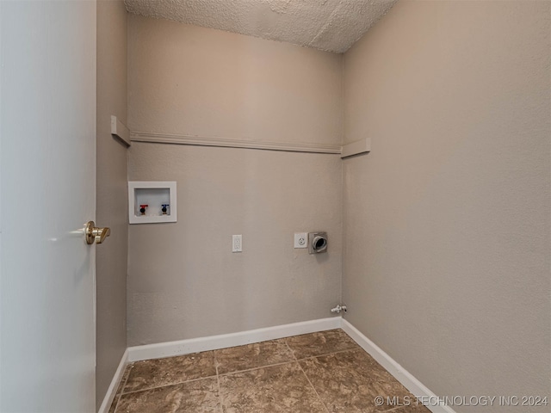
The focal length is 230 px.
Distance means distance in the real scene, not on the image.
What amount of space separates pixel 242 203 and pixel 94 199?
40.0 inches

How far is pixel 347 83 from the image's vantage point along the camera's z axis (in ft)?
6.45

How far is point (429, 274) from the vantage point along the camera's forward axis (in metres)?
1.27

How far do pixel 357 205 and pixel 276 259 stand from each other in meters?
0.78

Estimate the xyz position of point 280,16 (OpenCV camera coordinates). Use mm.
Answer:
(33, -1321, 1604)

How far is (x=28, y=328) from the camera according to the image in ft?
1.50

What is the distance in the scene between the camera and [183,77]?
166 centimetres

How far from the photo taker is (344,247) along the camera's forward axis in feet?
6.61

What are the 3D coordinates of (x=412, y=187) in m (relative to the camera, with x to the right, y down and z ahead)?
(0.81, -0.11, 1.37)

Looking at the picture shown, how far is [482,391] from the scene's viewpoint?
1025 mm

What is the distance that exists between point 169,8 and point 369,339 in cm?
270

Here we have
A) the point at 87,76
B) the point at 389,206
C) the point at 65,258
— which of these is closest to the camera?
the point at 65,258

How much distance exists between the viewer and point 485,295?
1020 mm

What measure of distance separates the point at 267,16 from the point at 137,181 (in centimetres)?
145

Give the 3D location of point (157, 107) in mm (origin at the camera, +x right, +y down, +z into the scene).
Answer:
(-827, -694, 1610)

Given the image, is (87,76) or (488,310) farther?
(488,310)

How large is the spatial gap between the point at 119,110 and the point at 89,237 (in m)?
0.98

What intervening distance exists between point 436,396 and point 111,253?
6.30 ft

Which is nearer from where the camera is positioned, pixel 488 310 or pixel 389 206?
pixel 488 310

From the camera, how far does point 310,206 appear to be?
77.1 inches

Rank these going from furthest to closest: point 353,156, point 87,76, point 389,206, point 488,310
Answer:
1. point 353,156
2. point 389,206
3. point 488,310
4. point 87,76

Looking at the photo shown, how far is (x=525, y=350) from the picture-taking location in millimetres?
889

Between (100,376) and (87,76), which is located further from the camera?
(100,376)
